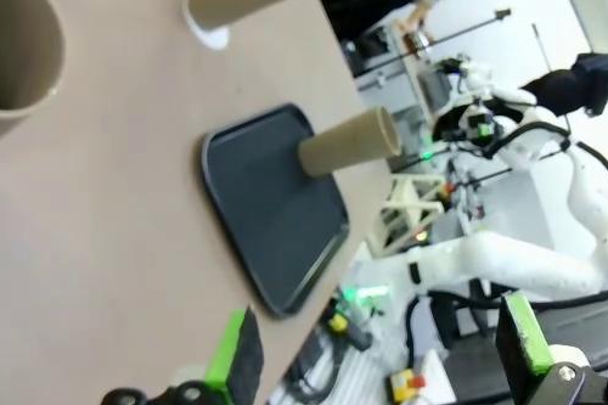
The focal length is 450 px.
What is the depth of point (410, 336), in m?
1.17
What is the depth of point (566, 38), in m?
2.87
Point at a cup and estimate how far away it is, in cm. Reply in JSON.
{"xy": [367, 138], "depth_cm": 69.6}
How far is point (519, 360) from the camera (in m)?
0.10
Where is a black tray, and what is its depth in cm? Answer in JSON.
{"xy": [283, 217], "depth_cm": 64.7}
